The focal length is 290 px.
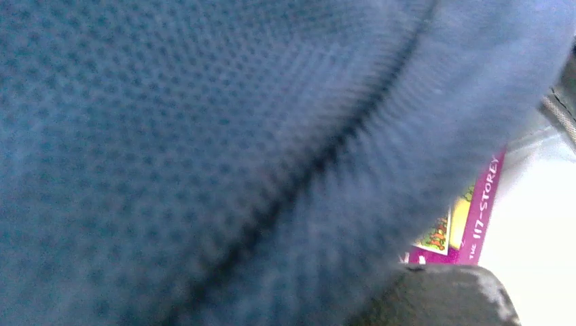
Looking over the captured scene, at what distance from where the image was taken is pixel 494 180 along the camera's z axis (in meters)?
0.151

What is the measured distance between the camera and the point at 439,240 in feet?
0.498

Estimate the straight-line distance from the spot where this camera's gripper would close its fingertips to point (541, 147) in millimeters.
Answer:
139

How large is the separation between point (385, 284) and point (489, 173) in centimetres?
14.7

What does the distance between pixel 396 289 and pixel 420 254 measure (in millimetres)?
143

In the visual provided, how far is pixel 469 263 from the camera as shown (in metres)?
0.150

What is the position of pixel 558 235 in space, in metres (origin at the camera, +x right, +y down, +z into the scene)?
(0.137, 0.036, 0.147)

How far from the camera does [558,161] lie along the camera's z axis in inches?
5.84

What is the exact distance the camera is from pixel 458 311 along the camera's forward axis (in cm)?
3.1

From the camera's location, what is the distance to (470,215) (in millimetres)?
145

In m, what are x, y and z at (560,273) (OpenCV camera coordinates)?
(0.135, 0.054, 0.144)

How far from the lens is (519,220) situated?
0.504ft

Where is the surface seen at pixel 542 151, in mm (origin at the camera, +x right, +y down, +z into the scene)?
(132, -7, 151)

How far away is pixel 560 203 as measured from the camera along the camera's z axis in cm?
14.8

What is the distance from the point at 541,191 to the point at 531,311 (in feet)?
0.201

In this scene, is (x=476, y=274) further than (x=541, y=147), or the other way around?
(x=541, y=147)

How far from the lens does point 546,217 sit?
0.151m

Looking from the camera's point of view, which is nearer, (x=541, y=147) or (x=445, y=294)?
(x=445, y=294)

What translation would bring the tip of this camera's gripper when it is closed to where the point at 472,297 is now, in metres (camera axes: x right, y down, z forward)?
(0.024, -0.006, -0.117)
